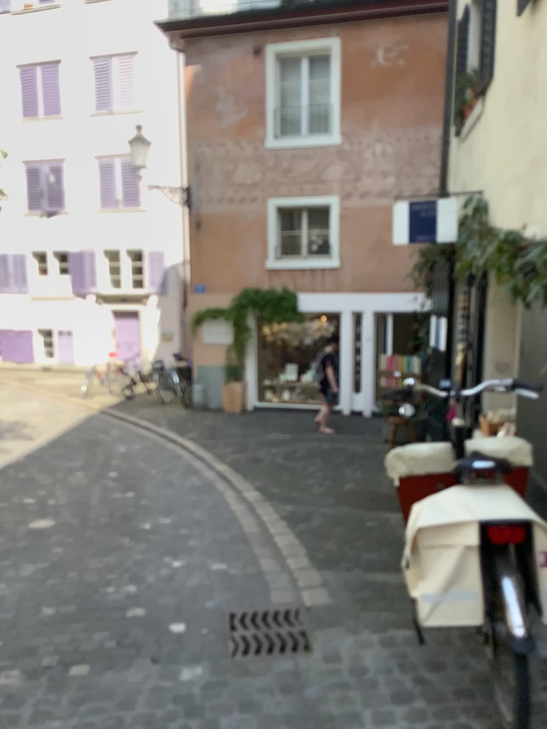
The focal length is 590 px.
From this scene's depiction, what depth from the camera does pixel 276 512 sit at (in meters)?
4.78

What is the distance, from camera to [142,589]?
3334mm

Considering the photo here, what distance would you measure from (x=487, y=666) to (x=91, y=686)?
1581mm

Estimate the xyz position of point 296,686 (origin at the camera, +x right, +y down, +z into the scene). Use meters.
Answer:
(0.09, 1.28, 2.34)

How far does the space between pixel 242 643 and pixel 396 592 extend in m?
0.89

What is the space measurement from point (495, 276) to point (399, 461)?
1.32m

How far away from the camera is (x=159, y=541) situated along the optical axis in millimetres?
4168

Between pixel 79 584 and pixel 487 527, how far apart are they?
2.51 metres

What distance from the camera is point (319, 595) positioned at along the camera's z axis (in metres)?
3.16

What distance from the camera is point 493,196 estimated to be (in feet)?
15.5

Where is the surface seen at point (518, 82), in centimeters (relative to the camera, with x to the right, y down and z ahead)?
(171, -196, 417)

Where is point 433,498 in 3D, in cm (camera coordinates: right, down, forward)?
(55, 47, 207)

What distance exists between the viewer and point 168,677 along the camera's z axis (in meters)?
2.44

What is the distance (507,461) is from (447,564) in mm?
439

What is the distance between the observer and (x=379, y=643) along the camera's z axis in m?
2.62

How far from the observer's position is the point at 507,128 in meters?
4.41

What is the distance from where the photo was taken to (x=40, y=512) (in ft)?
16.2
